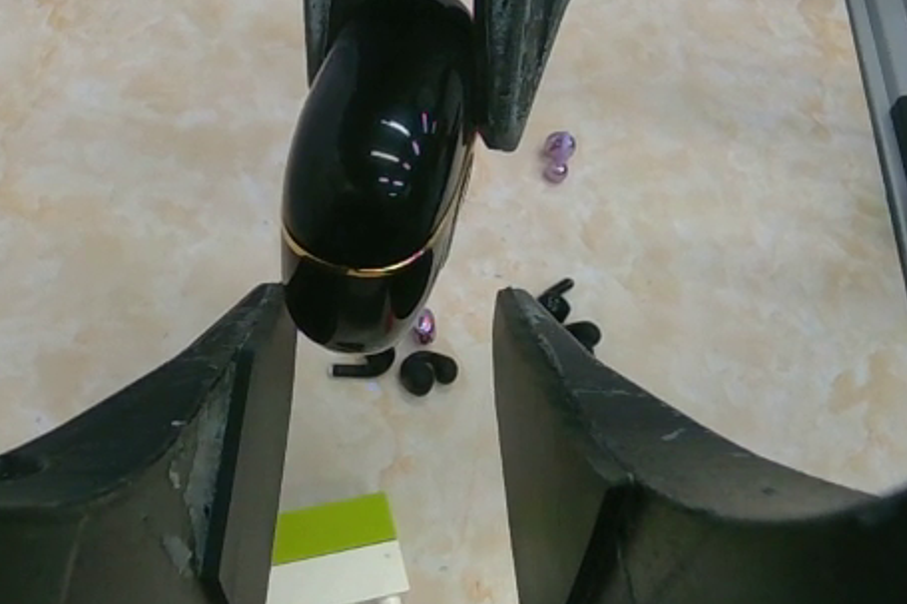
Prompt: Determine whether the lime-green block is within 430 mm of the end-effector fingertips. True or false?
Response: True

